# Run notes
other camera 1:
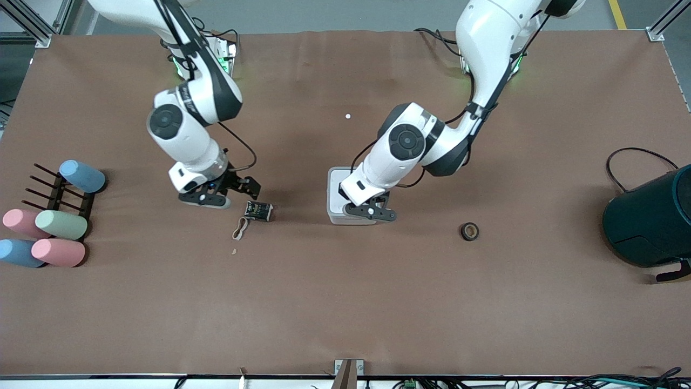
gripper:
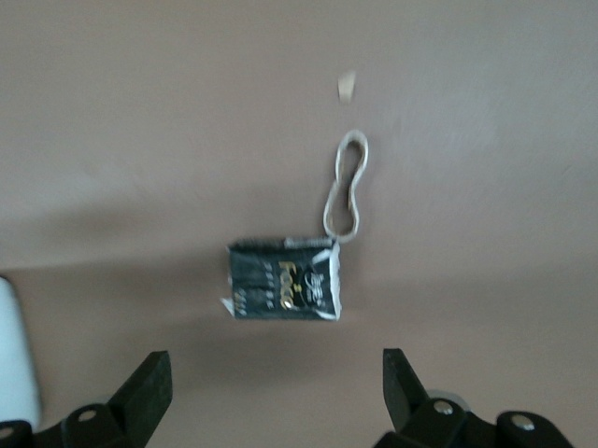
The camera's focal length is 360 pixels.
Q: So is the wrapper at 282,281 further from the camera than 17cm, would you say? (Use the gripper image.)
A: yes
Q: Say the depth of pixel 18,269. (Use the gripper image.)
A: 29.3cm
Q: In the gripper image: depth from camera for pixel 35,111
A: 28.1cm
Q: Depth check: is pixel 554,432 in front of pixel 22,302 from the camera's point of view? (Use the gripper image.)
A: yes
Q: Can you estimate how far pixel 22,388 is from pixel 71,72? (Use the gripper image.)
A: 25.3cm
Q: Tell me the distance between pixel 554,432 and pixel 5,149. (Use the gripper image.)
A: 37.6cm
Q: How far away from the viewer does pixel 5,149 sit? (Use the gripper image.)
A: 28.6cm
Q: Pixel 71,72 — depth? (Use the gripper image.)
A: 27.5cm
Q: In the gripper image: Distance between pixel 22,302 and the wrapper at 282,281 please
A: 22.9cm
